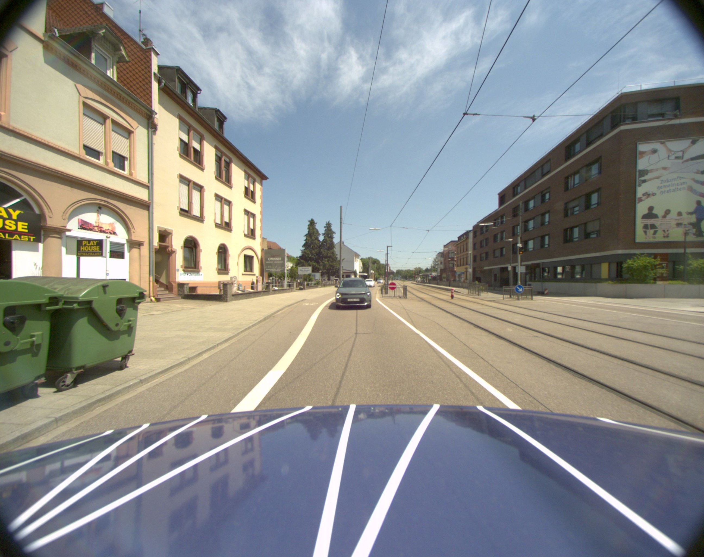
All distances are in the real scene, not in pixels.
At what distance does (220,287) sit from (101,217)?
19.2 feet

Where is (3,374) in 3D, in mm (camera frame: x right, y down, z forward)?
(-3735, 996, 2638)

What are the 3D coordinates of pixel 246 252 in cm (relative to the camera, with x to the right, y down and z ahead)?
(-928, -248, 2140)

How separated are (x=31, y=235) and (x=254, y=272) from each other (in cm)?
1493

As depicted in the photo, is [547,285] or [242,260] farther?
[547,285]

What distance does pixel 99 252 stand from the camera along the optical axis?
7.55m

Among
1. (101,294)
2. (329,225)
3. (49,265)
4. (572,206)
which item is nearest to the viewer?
(101,294)

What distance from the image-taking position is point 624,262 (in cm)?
2127

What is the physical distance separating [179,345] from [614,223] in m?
31.9

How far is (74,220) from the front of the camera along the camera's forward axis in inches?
368

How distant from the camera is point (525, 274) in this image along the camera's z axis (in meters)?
37.5

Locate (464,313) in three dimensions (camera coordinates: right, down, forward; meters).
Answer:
(5.20, 1.53, 11.61)

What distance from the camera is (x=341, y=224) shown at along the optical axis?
36.5 meters

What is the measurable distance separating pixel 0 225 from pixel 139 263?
4448mm

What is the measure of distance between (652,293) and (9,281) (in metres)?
36.9

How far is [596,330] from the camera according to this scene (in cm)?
797

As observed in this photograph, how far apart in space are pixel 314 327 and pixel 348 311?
4.00 meters

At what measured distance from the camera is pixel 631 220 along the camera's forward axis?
21.0 meters

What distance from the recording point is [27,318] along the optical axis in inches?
109

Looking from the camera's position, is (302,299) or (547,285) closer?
(302,299)

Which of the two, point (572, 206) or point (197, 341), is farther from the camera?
point (572, 206)

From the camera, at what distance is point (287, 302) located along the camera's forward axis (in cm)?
1587

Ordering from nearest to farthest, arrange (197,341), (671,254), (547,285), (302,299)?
1. (197,341)
2. (302,299)
3. (671,254)
4. (547,285)
